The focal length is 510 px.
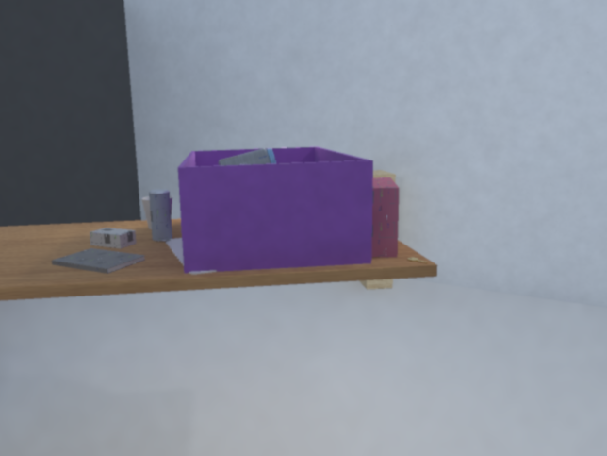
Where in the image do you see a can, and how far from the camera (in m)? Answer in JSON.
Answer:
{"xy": [160, 215], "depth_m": 1.298}

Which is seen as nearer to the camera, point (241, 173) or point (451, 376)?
point (241, 173)

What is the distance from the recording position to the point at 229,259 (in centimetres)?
106.0

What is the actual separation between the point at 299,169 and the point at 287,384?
1.638 m

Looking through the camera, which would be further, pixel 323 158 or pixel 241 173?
pixel 323 158

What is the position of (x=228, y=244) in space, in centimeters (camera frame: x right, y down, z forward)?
(-15.6, 3.5, 105.3)

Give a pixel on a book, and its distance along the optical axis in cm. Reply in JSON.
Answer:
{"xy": [98, 261], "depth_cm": 110.6}

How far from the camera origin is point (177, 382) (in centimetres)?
243.7

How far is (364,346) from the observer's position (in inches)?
112.63

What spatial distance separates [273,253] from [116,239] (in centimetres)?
45.0

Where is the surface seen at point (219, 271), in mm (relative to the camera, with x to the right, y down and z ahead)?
(-177, 91, 1062)

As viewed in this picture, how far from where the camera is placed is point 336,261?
1099 mm

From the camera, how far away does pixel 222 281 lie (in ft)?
3.387

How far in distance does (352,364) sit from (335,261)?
1675 millimetres

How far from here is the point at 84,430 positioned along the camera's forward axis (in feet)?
6.714

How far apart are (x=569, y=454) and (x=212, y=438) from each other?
1339 millimetres

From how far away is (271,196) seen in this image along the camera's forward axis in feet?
3.439

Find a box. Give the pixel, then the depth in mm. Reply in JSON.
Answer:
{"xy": [112, 238], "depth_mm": 1261}

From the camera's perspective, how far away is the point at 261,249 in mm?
1067

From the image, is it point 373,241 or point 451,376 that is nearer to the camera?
point 373,241
